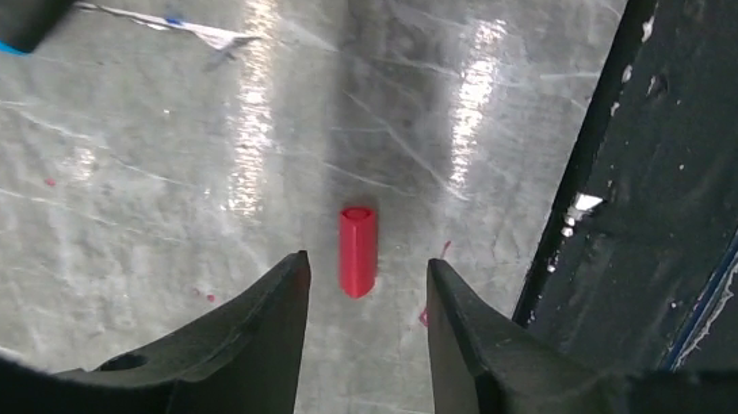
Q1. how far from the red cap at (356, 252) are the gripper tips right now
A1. 3.3 cm.

